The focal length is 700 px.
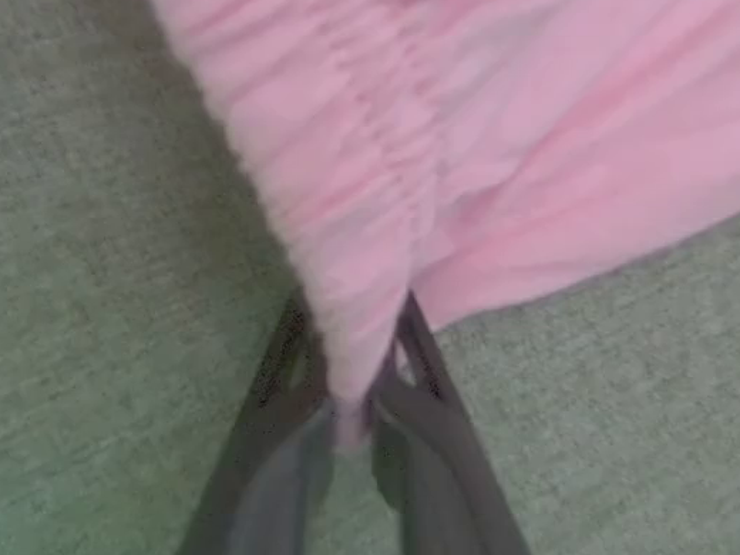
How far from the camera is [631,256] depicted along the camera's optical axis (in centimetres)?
10.9

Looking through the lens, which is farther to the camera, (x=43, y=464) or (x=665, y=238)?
(x=665, y=238)

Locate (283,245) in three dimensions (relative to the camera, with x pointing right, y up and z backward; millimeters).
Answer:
(-11, 4, -90)

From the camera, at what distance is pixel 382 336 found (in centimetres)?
8.7

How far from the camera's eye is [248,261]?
92 mm

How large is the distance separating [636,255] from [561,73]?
3.0 cm

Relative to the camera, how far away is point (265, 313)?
3.66 inches

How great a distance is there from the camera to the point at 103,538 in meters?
0.088

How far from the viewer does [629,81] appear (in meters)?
0.108

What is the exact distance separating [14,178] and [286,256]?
0.036 meters

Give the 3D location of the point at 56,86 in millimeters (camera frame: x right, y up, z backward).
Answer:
(-40, 25, -86)

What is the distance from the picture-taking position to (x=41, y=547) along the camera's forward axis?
86mm

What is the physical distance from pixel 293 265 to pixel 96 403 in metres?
0.031

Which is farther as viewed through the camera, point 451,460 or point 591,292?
point 591,292

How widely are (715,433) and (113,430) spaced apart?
0.094m

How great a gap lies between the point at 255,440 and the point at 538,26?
0.071m

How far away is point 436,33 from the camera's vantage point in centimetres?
9.4

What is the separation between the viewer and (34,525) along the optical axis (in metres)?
0.086

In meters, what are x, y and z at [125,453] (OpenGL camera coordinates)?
(-0.032, -0.023, -0.089)

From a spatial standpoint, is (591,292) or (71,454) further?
(591,292)
